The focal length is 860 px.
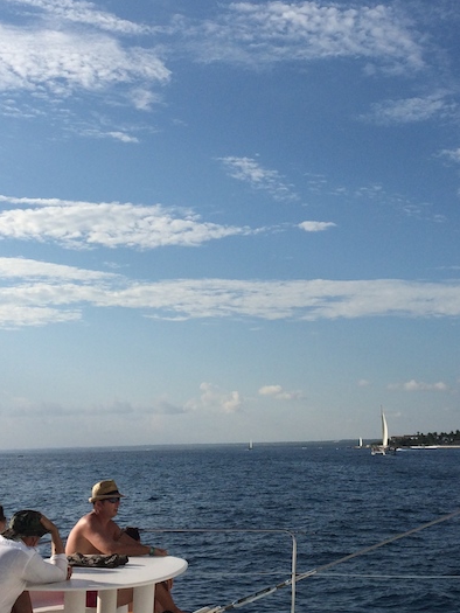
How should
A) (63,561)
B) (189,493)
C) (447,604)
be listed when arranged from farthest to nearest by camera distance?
(189,493), (447,604), (63,561)

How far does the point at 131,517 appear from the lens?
32.4 metres

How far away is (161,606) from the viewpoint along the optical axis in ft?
16.9

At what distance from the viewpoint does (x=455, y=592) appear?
51.9 feet

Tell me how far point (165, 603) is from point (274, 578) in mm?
12763

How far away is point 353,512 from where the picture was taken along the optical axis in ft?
113

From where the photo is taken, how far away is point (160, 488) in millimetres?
51407

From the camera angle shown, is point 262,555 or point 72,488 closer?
point 262,555

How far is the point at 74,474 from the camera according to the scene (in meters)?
76.1

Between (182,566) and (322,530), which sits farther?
(322,530)

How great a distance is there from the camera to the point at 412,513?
3375 cm

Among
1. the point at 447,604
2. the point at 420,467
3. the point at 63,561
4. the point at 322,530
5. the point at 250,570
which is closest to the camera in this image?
the point at 63,561

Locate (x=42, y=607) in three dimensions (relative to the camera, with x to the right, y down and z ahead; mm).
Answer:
(-960, 1531, 4656)

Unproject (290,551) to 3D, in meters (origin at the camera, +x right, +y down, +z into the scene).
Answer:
(1.49, 5.96, 21.92)

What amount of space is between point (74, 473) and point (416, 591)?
6613 centimetres

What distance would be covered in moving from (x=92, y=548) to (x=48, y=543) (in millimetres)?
11693

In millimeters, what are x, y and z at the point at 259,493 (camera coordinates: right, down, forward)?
(1590, 9673, 46442)

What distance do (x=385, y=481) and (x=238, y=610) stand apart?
144 feet

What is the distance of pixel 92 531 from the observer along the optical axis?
5372mm

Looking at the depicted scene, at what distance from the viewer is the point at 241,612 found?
12.8 m

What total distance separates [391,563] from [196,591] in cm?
598

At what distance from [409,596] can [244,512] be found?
2021 cm

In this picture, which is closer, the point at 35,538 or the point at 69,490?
the point at 35,538
